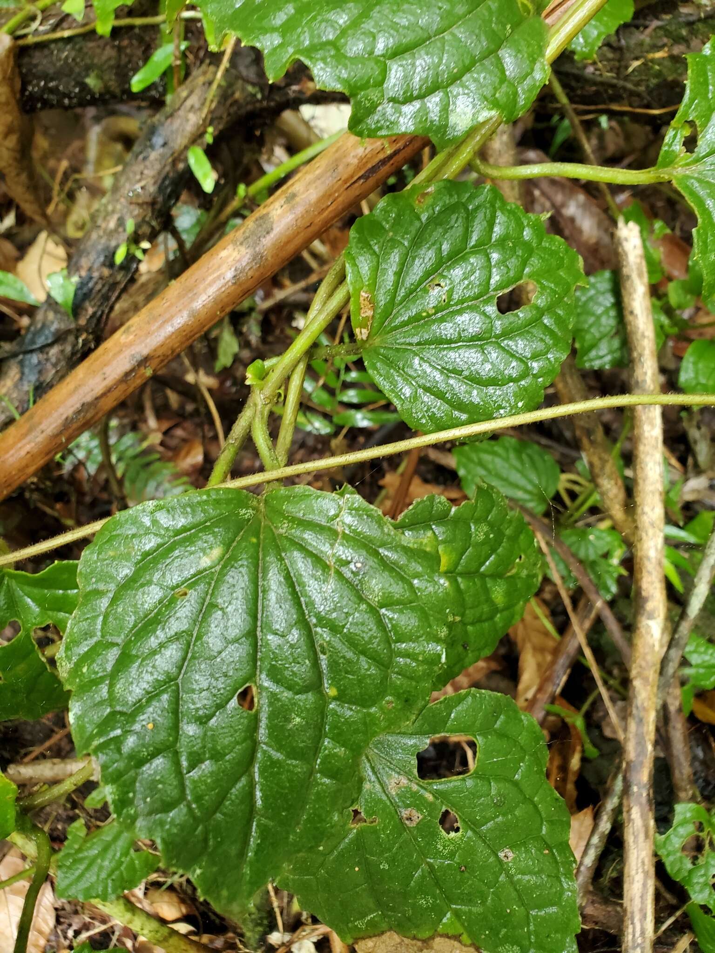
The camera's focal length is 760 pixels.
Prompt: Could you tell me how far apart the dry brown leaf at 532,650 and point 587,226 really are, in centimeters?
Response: 17.7

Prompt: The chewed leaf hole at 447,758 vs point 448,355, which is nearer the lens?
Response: point 448,355

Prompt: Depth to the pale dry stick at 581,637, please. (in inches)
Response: 10.1

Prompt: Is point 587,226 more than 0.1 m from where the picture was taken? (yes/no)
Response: yes

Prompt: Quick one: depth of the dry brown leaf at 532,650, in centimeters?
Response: 28.6

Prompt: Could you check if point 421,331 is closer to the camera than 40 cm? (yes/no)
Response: yes

